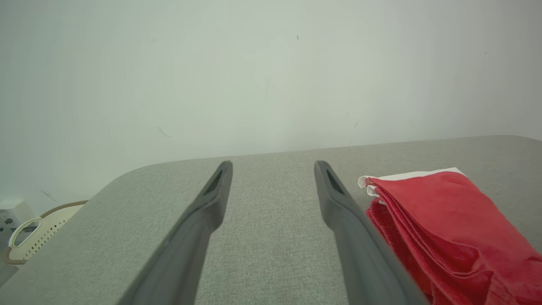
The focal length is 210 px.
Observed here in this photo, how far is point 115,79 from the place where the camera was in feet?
1.720

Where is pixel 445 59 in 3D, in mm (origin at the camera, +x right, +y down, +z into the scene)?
(486, -240, 548)

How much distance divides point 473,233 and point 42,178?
1000mm

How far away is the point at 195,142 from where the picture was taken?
598 mm

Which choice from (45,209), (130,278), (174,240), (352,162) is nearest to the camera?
(174,240)

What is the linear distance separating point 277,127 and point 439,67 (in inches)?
18.99

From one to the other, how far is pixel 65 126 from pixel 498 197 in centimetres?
94.5

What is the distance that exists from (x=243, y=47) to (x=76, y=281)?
1.689ft

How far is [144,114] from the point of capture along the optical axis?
0.561 meters

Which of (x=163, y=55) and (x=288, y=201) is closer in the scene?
(x=288, y=201)

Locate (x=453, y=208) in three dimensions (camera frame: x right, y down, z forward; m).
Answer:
(0.177, 0.060, 0.191)

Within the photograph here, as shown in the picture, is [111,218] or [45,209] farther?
[45,209]

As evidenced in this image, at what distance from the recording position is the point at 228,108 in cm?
56.5

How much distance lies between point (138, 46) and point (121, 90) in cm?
12.4

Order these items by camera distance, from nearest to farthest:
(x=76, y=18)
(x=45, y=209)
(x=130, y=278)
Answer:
1. (x=130, y=278)
2. (x=76, y=18)
3. (x=45, y=209)

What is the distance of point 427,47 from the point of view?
1.751ft

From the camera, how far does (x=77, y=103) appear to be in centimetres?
54.1

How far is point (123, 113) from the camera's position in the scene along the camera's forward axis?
557 millimetres

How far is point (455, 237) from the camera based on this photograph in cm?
16.7

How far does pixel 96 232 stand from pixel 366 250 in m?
0.351

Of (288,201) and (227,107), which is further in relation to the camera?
(227,107)

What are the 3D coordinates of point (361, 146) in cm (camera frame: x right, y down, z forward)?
(20.3, 0.1, 45.2)

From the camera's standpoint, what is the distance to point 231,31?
497 mm
